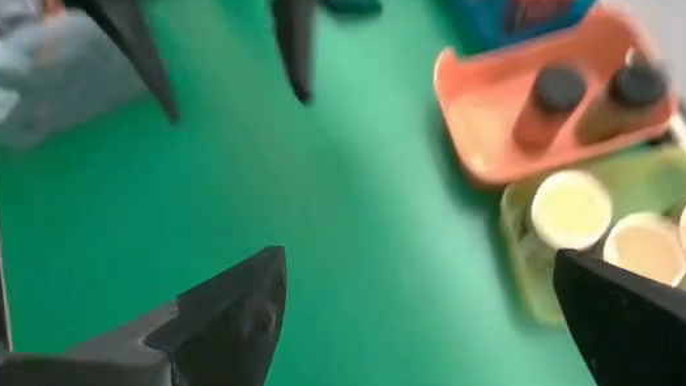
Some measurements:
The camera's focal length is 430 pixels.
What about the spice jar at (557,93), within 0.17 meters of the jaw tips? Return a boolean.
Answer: False
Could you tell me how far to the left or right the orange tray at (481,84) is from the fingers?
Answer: Right by 0.096 meters.
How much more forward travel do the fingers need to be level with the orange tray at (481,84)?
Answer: 0.395 meters.
